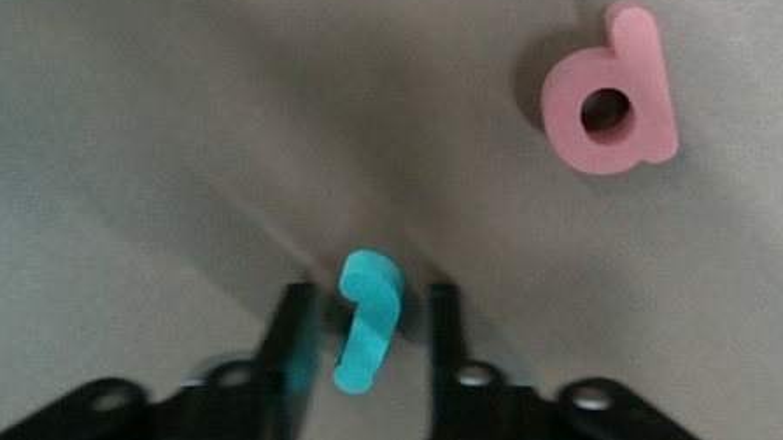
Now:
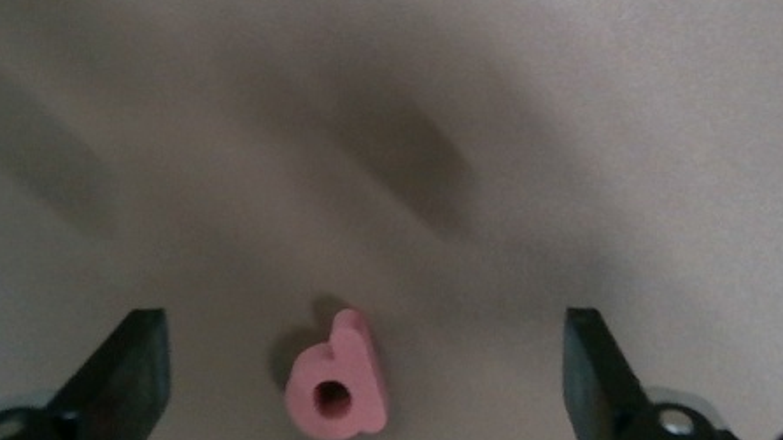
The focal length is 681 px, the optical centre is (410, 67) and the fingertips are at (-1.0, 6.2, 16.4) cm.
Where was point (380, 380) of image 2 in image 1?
[669, 90]
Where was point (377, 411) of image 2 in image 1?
[668, 130]
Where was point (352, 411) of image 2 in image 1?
[635, 130]
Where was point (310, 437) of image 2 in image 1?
[576, 170]
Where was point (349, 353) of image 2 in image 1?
[634, 49]
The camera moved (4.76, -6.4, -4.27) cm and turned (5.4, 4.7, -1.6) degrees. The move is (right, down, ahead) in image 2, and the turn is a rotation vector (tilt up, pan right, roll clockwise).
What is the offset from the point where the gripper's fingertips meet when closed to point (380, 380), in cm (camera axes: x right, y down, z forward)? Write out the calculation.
In image 1: (669, 90)
Lens distortion: small
With the camera's turn undone = (669, 90) rotated by (-5.4, -4.7, 1.6) degrees = (607, 160)
Shift in x = 607 - 380 = 227 px
Pixels from centre = 607 - 410 = 197 px
Depth = (focal length * move right - pixels from centre * move ahead) / shift = (681 * 4.76 - 197 * (-4.27)) / 227 = (3241.56 - (-841.19)) / 227 = 4082.75 / 227 = 18.0 cm
Right of the camera = (x - centre x) * depth / focal length = (380 - 410) * 18.0 / 681 = -0.8 cm
Down from the camera = (y - centre y) * depth / focal length = (380 - 67) * 18.0 / 681 = 8.3 cm
Offset = (right, down, depth) - fingertips = (-0.8, 8.3, 18.0) - (-1.0, 6.2, 16.4) = (0.2, 2.1, 1.6) cm
Between the fingers? no
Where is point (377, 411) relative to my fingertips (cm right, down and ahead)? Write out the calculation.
In image 1: (668, 130)
Lens distortion: small
With the camera's turn undone = (668, 130) rotated by (-5.4, -4.7, 1.6) degrees = (606, 199)
Shift in x = 606 - 377 = 229 px
Pixels from centre = 606 - 410 = 196 px
Depth = (focal length * move right - pixels from centre * move ahead) / shift = (681 * 4.76 - 196 * (-4.27)) / 229 = (3241.56 - (-836.92)) / 229 = 4078.48 / 229 = 17.8 cm
Right of the camera = (x - centre x) * depth / focal length = (377 - 410) * 17.8 / 681 = -0.9 cm
Down from the camera = (y - centre y) * depth / focal length = (411 - 67) * 17.8 / 681 = 9.0 cm
Offset = (right, down, depth) - fingertips = (-0.9, 9.0, 17.8) - (-1.0, 6.2, 16.4) = (0.1, 2.8, 1.4) cm
Between the fingers? no
